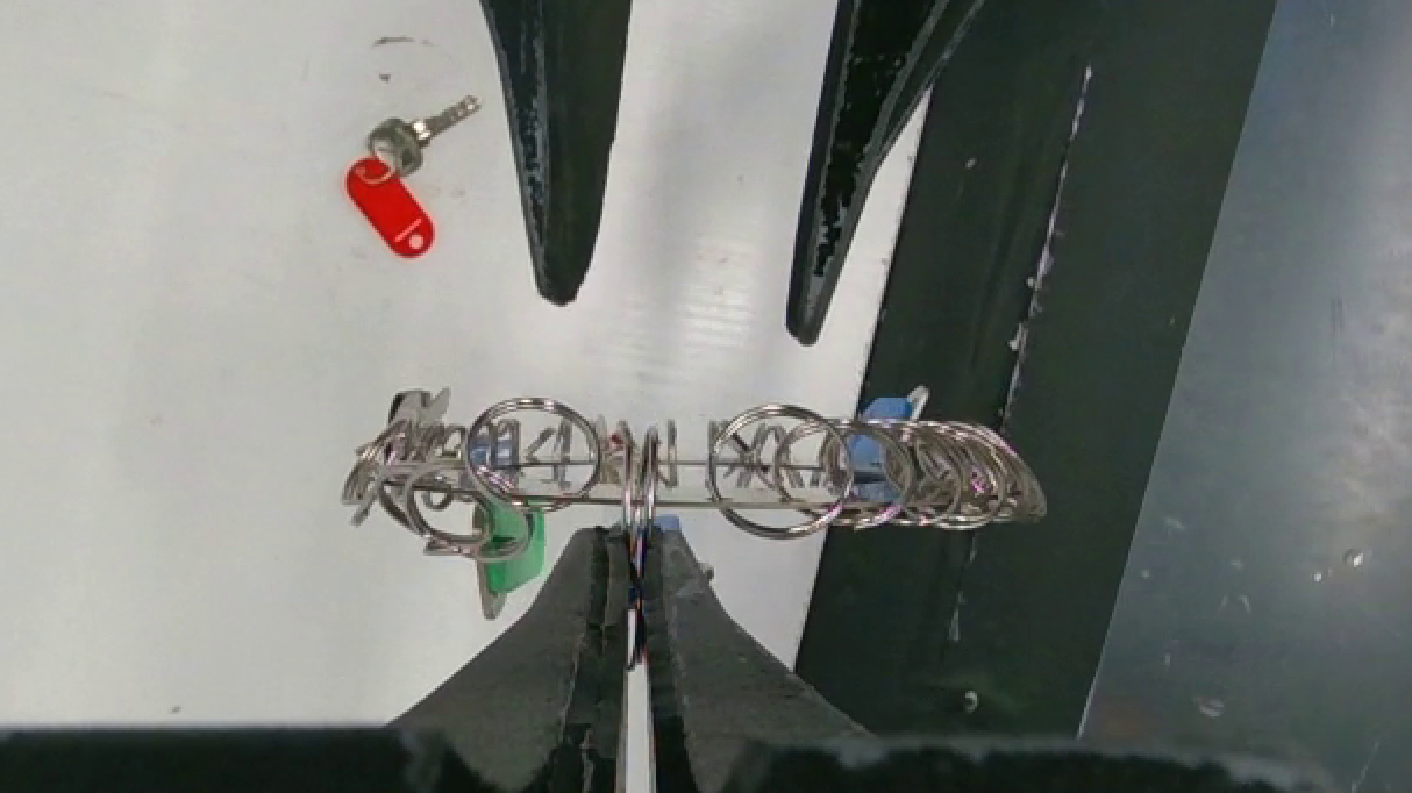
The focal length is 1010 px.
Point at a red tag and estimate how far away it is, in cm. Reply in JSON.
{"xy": [380, 194], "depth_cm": 44.2}
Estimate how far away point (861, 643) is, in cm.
44.4
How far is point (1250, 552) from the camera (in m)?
0.431
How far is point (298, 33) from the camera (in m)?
0.443
